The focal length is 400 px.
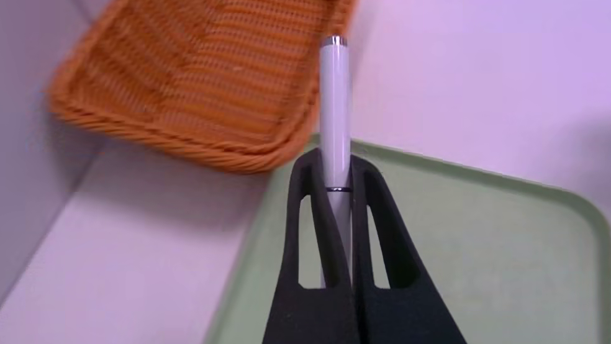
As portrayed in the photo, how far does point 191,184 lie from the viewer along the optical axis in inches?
13.77

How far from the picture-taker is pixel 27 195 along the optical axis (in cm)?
30.2

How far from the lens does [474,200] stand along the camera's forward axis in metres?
0.330

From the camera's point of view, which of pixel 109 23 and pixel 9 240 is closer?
pixel 9 240

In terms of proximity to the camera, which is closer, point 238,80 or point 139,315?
point 139,315

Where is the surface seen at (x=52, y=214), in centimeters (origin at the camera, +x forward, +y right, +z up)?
(33.2, -21.3, -3.6)

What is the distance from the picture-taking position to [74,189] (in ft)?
1.150

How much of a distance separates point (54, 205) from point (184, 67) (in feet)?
0.576

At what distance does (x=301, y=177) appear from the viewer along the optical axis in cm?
9.6

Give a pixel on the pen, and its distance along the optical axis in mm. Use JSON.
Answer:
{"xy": [334, 108], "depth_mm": 98}

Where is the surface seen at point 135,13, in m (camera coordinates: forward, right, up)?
(0.350, -0.149, 0.139)

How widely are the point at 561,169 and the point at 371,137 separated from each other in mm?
165

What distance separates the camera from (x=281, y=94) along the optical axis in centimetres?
38.4

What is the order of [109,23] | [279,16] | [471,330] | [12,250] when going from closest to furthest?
[471,330] → [12,250] → [109,23] → [279,16]

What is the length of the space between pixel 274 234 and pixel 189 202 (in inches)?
3.17

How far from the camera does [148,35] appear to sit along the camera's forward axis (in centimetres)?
36.5

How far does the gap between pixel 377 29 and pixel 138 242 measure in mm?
322

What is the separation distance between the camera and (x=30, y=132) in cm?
29.2
